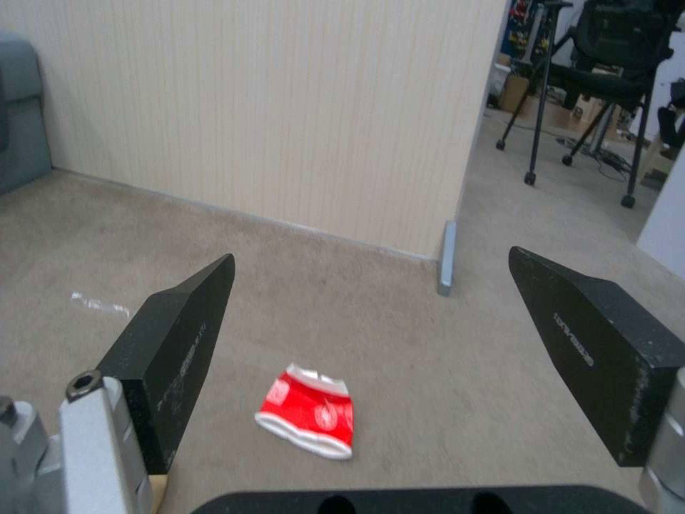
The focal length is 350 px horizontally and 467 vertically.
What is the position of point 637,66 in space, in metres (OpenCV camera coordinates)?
(1.448, -0.717, 1.713)

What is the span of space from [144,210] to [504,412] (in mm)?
1016

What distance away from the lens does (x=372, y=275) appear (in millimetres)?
962

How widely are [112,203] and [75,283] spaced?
0.31 m

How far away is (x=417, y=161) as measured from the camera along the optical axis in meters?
0.96

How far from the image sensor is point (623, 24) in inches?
64.56

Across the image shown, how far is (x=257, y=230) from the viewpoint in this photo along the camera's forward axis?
40.64 inches

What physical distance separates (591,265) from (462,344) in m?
0.73

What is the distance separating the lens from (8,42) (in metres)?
0.88

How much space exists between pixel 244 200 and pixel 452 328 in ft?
2.18

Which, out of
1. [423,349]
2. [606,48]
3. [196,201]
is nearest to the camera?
[423,349]

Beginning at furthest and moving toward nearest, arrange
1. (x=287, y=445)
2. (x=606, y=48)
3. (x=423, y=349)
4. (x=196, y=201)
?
(x=606, y=48) > (x=196, y=201) > (x=423, y=349) > (x=287, y=445)

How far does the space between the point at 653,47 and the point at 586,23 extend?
0.38 m

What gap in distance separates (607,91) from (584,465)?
179.5cm

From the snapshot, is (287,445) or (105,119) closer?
(287,445)

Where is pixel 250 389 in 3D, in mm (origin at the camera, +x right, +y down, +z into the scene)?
(-174, 179, 636)

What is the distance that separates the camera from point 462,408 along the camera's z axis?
68.3 cm

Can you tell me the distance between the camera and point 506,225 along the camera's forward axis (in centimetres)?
136.4

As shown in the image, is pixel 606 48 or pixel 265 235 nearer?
pixel 265 235

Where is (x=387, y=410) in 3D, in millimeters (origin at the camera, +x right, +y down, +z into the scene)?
(78, 212, 651)

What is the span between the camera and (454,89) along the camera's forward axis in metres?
0.88

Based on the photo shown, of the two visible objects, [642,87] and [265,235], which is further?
[642,87]

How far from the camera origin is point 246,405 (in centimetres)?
61.0
